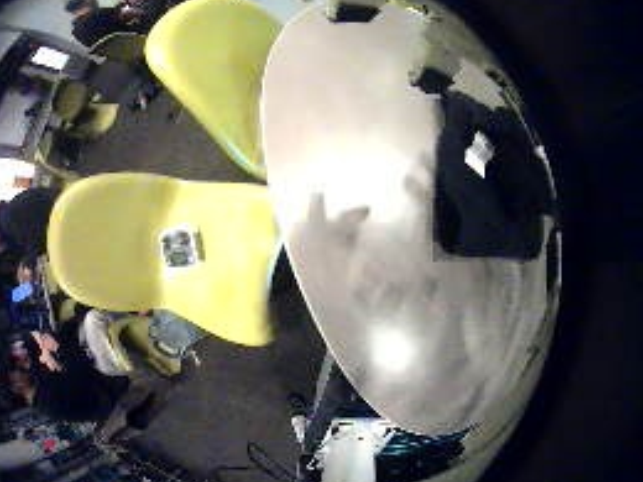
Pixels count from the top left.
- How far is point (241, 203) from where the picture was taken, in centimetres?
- 51.4 centimetres
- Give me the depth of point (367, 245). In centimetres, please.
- 20.0 centimetres
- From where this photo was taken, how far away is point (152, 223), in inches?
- 17.4 inches
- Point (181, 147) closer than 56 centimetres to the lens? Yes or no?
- no
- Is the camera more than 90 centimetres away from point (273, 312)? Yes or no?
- no
